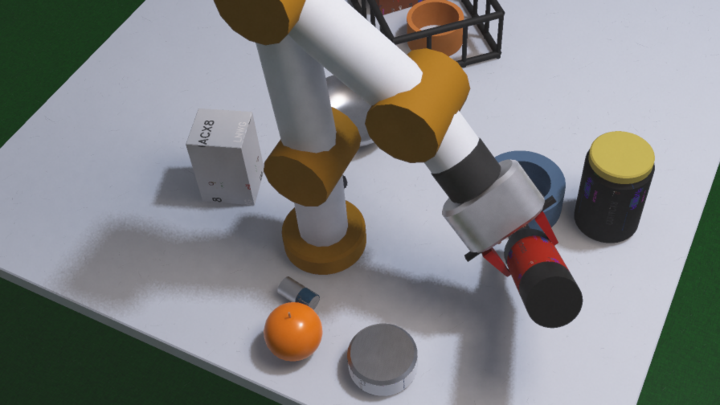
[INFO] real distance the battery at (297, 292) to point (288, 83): 30.8 cm.
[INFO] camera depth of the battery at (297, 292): 116.4 cm.
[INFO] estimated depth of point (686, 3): 151.3 cm.
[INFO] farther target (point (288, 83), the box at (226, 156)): The box at (226, 156).
